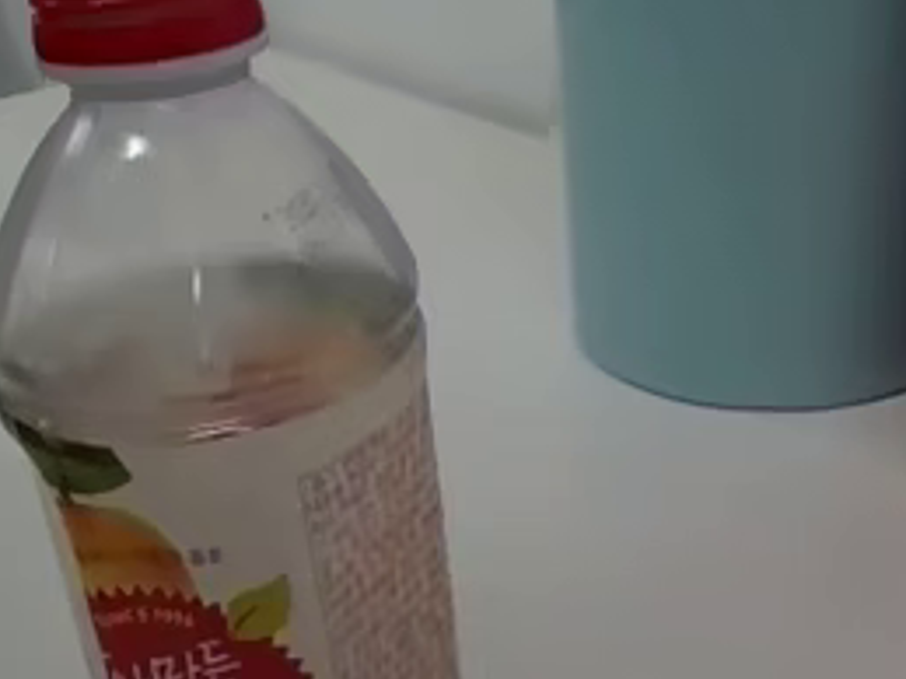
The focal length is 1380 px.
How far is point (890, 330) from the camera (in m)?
0.47
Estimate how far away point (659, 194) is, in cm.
45.5
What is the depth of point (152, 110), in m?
0.19
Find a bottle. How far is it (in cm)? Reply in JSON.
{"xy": [215, 372], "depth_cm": 19.2}
